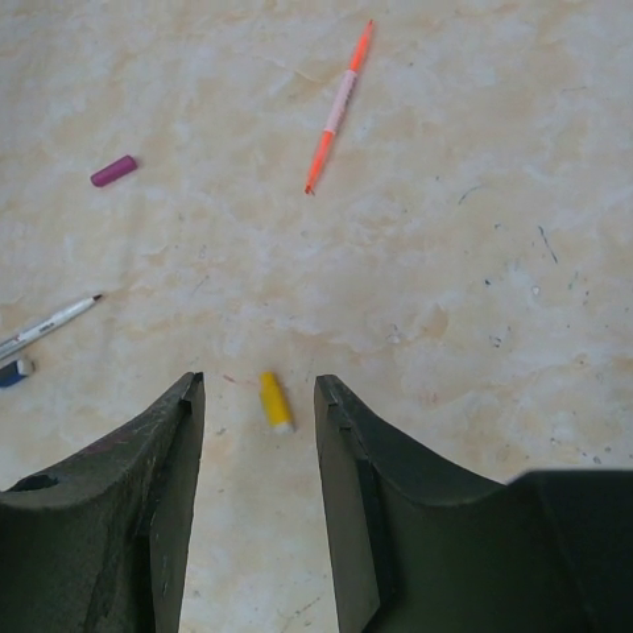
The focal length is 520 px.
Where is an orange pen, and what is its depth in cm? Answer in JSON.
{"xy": [348, 79], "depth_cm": 36.5}
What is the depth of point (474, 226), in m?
0.31
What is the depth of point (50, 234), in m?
0.45
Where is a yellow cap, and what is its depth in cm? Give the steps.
Location: (276, 405)
Edge pixels: (264, 374), (283, 429)
Size in pixels = sqrt((283 - 264)^2 + (429 - 374)^2) = 58 px
True size: about 3.7 cm
Distance = focal length * true size / size in pixels = 520 * 3.7 / 58 = 33.2 cm
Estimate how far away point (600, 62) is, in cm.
30.6
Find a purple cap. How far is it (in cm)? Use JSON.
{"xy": [125, 164], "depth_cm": 42.3}
